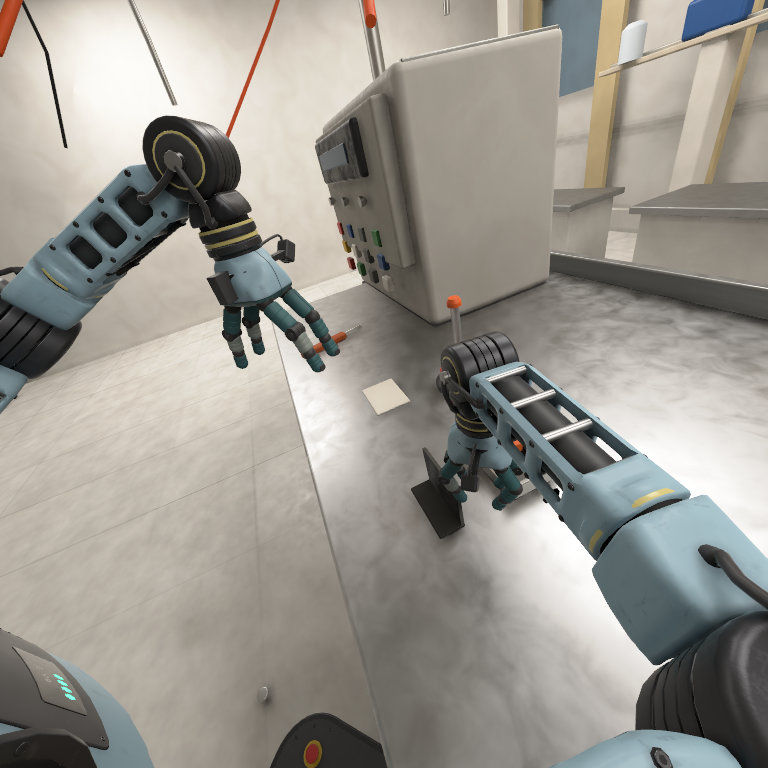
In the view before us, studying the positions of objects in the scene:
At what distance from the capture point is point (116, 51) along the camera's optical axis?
3532 mm

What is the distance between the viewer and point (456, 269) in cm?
114.0

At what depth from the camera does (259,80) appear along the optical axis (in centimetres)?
404.2

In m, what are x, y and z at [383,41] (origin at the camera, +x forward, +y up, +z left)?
(4.299, 4.526, 0.007)

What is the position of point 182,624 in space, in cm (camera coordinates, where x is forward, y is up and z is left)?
(139.2, -102.9, 86.2)

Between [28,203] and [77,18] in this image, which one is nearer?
[77,18]

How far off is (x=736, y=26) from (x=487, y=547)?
4036mm

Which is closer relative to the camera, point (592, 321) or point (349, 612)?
point (349, 612)

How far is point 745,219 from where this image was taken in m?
1.823

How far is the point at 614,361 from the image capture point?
841 millimetres

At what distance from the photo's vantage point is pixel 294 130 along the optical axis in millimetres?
4390

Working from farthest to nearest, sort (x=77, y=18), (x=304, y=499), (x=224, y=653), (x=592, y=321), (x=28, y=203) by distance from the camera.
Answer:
1. (x=28, y=203)
2. (x=77, y=18)
3. (x=304, y=499)
4. (x=224, y=653)
5. (x=592, y=321)

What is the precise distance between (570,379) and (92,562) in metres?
2.470

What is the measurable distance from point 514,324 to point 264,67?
199.49 inches

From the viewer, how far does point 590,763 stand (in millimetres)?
109

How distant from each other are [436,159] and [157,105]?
4802 mm

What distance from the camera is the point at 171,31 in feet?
11.833

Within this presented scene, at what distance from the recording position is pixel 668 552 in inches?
6.47

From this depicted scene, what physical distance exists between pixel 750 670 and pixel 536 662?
1.266 feet

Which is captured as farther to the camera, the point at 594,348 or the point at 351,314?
the point at 351,314

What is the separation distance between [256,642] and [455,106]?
195.0cm

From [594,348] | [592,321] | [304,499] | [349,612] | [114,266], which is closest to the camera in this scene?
[114,266]

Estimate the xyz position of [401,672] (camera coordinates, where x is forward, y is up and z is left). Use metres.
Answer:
(0.432, -0.383, -0.023)
